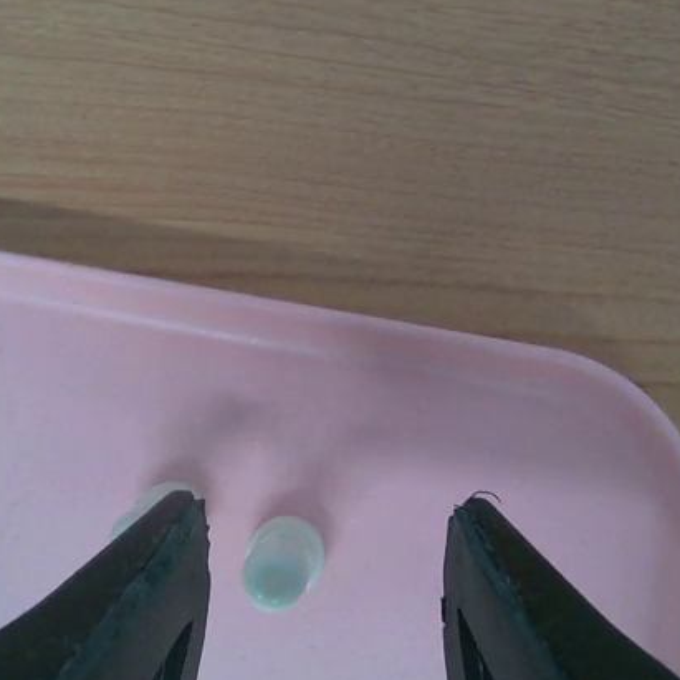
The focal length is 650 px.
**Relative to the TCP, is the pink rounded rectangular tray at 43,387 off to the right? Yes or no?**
No

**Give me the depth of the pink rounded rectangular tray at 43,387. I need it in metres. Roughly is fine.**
Approx. 0.15 metres

